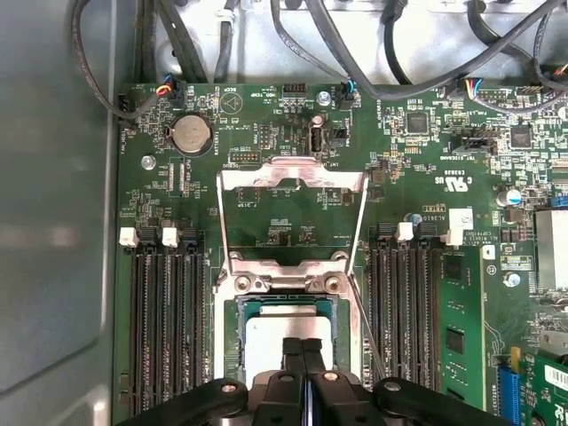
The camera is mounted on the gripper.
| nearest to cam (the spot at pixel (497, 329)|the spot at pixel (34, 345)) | the spot at pixel (34, 345) |
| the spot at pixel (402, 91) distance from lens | 7in |
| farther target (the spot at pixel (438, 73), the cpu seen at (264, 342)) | the spot at pixel (438, 73) |
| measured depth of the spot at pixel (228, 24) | 8in |
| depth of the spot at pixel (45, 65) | 5in |
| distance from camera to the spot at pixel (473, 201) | 8in |
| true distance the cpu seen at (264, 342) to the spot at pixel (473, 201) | 5in |
